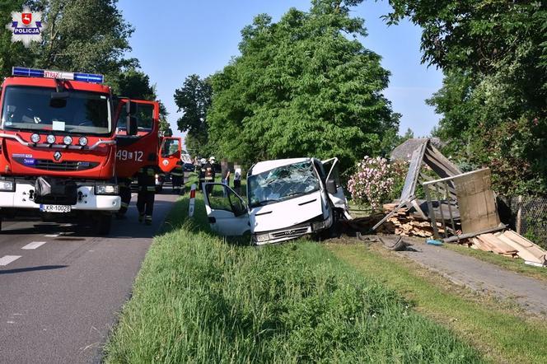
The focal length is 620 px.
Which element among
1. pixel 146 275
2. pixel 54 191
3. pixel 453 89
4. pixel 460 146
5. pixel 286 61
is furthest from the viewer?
pixel 453 89

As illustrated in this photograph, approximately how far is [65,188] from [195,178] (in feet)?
116

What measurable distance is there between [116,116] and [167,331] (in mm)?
8416

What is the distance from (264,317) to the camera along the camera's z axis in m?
6.70

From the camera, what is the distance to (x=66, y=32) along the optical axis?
45.1 m

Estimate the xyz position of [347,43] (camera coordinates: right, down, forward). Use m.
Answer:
(4.23, -7.97, 35.44)

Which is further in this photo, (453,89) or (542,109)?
(453,89)

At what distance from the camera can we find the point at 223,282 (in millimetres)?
8086

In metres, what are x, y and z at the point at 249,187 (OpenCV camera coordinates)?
(-0.59, 0.13, 14.91)

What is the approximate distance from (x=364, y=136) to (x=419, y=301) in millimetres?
27307

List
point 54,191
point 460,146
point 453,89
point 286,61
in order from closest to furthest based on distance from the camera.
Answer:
point 54,191 < point 460,146 < point 286,61 < point 453,89

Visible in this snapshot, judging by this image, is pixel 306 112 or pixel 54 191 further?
pixel 306 112

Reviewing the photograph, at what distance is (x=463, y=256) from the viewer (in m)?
12.6

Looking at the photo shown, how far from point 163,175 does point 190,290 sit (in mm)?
25759

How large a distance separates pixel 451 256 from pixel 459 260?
0.56m

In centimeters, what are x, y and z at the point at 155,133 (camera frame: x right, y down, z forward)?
(-316, -129, 1648)

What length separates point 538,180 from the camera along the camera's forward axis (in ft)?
53.1

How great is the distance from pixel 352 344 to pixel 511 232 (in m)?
9.29

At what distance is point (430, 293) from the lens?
27.9 ft

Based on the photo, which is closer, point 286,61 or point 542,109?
point 542,109

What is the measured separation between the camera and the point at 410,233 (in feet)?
52.4

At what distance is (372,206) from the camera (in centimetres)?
2158

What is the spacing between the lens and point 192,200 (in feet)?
55.3
